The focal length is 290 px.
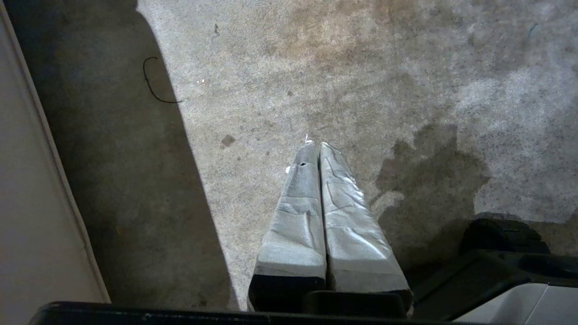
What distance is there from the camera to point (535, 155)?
0.507 m

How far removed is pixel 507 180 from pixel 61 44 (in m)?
0.829

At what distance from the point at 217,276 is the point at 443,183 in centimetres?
45.5

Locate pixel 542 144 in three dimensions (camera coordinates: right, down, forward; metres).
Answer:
(0.442, -0.040, 0.504)

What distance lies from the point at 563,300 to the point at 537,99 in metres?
0.358

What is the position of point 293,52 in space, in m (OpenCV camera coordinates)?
(0.008, -0.197, 0.499)

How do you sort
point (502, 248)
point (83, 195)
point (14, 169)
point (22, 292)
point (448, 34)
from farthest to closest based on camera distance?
point (83, 195), point (448, 34), point (502, 248), point (14, 169), point (22, 292)

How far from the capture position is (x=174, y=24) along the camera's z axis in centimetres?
50.0

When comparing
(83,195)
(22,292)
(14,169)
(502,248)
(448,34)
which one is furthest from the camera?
(83,195)

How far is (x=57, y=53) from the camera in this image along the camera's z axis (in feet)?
1.686

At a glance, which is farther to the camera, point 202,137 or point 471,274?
point 202,137

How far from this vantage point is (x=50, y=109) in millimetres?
528

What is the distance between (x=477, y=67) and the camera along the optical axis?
0.490m

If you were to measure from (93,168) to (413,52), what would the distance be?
2.004 ft

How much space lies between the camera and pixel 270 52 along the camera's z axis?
501mm

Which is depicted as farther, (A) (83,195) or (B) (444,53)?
(A) (83,195)

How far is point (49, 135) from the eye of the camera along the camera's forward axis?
1.276ft

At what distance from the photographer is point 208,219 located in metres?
0.548

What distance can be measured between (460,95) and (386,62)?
14.1cm

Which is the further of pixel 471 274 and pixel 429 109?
pixel 429 109

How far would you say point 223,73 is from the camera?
50.9 cm

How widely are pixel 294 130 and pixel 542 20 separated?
445 mm

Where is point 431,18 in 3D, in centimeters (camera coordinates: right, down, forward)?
(23.8, -24.8, 48.2)
